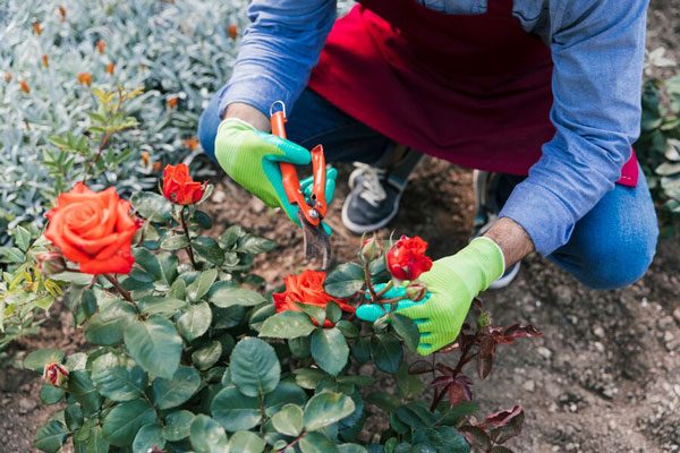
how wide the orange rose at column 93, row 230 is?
0.09 metres
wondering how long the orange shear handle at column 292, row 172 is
0.14 metres
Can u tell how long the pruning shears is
0.20 metres
